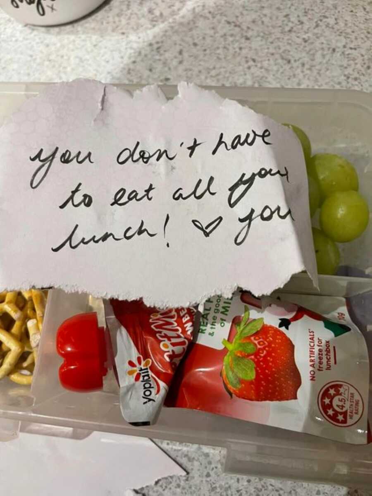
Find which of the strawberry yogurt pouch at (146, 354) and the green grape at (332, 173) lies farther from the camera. green grape
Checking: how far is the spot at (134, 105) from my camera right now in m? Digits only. 0.284
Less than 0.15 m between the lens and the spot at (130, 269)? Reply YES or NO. NO
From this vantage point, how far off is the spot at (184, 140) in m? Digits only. 0.282
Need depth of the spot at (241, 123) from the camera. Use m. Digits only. 0.281
